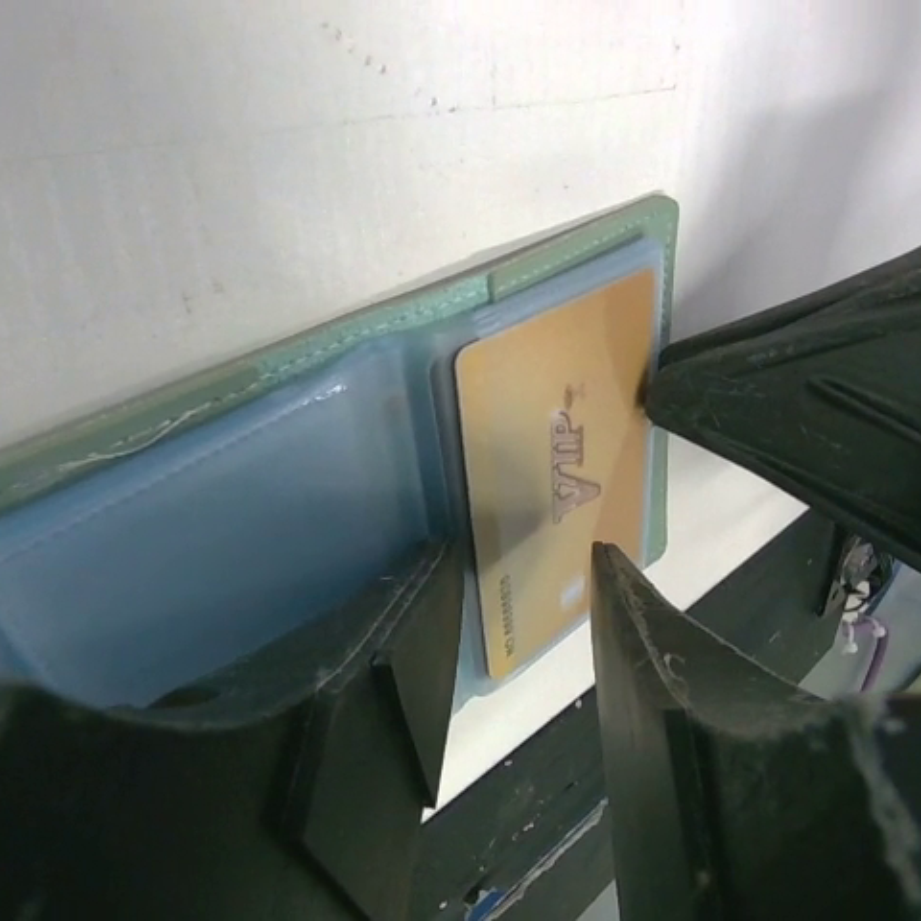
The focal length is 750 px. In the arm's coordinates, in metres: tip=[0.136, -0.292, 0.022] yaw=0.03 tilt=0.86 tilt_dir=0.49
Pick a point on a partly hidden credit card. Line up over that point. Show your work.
Partly hidden credit card: pixel (549, 388)
Spot straight below the gripper: (488, 529)
Error right in the picture: about 0.017 m
Error up in the picture: about 0.027 m
Picture right, in the arm's axes = (cos(yaw), sin(yaw)) = (cos(0.03), sin(0.03)) = (1.000, 0.030)
Picture up, in the arm's axes = (-sin(yaw), cos(yaw)) = (-0.030, 1.000)
Move = error right * picture right + error up * picture up = 0.017 * (1.000, 0.030) + 0.027 * (-0.030, 1.000) = (0.016, 0.028) m
New position = tip + move = (0.136, -0.292) + (0.016, 0.028) = (0.152, -0.264) m
Length of the move = sqrt(0.016^2 + 0.028^2) = 0.032 m
Lined up to begin with (within 0.02 m)? 0.032 >= 0.02, so no
